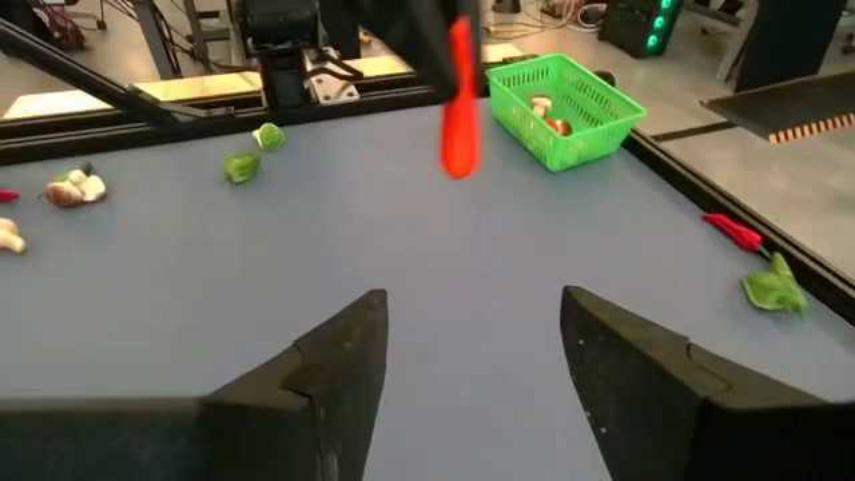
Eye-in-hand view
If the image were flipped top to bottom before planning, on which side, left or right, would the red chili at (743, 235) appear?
right
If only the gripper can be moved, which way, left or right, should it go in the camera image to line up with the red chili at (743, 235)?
right
